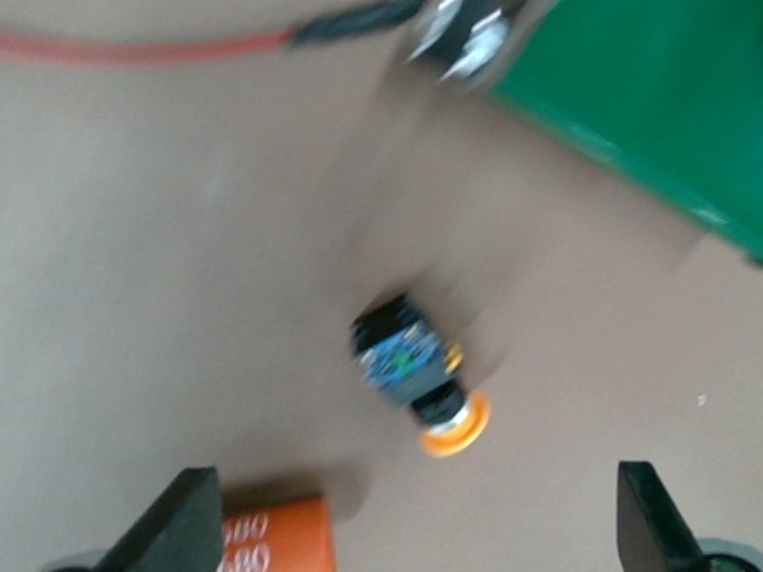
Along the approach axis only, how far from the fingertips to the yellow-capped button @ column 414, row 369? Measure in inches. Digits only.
5.9
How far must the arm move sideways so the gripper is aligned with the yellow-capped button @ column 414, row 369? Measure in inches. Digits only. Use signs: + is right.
-0.6
